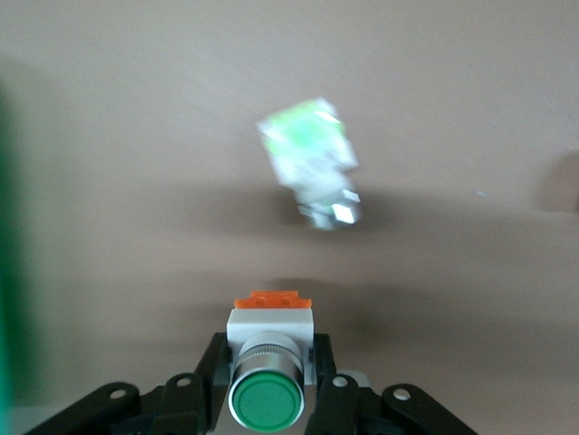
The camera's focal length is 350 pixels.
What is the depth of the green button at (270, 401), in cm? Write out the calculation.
True span ≈ 2.6 cm
Opposite edges: (232, 401), (300, 401)
Span in pixels = 300 - 232 = 68 px
Depth = focal length · true span / span in pixels = 350 · 2.6 / 68 = 13.4 cm
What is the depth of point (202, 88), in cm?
19.6
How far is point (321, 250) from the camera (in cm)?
21.8
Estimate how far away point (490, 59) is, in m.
0.19
